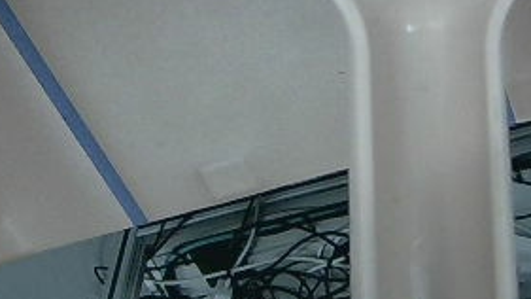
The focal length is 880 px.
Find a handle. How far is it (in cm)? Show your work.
Position in the image: (433, 263)
Edges: (353, 245), (511, 242)
Size in pixels = sqrt((511 - 353)^2 + (245 - 242)^2) = 158 px
Actual size: about 3.0 cm
Depth = focal length * actual size / size in pixels = 880 * 3.0 / 158 = 16.7 cm
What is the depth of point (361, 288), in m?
0.158
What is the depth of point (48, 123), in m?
0.528
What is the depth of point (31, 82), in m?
0.510
